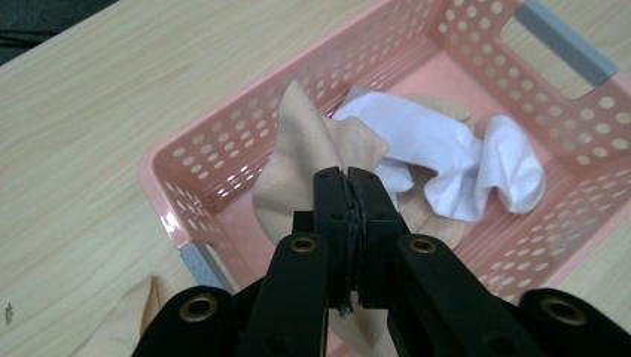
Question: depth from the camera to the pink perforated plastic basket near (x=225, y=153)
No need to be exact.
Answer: About 10 inches.

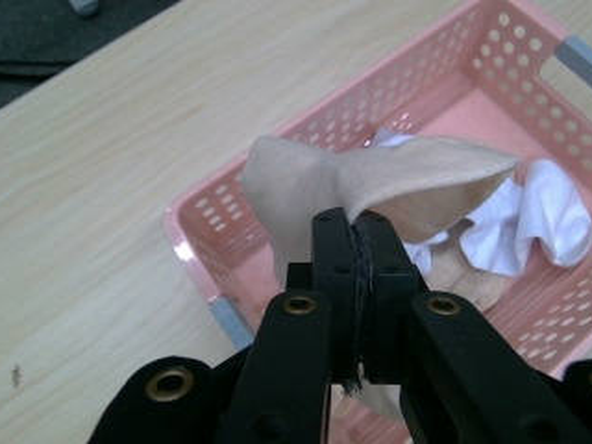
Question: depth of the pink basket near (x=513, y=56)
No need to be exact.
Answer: About 12 inches.

